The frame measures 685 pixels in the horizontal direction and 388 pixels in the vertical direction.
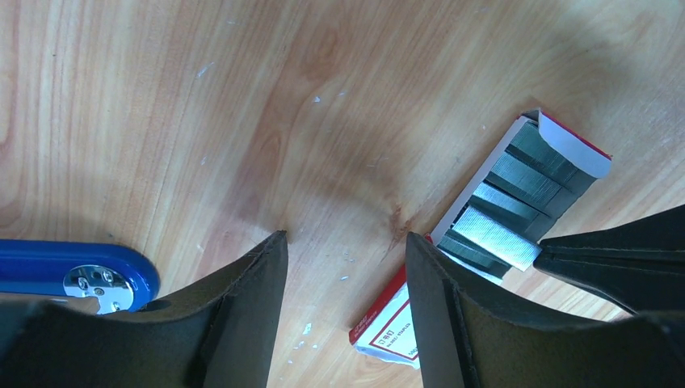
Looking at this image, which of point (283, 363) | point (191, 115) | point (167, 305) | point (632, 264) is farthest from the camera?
point (283, 363)

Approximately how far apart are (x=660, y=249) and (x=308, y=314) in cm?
13.9

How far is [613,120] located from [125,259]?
20.6 cm

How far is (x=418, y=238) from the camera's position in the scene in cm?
13.3

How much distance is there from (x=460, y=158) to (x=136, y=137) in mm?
124

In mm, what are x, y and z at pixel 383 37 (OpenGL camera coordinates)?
(12, 54, -117)

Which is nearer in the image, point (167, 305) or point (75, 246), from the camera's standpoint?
point (167, 305)

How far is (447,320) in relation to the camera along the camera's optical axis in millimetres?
87

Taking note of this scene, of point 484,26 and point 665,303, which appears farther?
point 484,26

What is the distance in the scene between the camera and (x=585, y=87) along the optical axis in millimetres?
126

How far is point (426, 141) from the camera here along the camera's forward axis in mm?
134

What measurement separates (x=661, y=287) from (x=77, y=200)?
0.199 meters

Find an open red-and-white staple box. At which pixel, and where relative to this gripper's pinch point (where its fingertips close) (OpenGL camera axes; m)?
[518,185], offset (0.067, 0.022, 0.014)

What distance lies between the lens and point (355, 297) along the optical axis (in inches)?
6.67

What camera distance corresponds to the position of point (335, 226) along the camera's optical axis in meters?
0.151

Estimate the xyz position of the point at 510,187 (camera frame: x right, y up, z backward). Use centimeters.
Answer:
(6.3, 0.4, -13.6)

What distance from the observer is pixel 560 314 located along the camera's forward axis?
70 mm

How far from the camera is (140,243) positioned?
0.151m
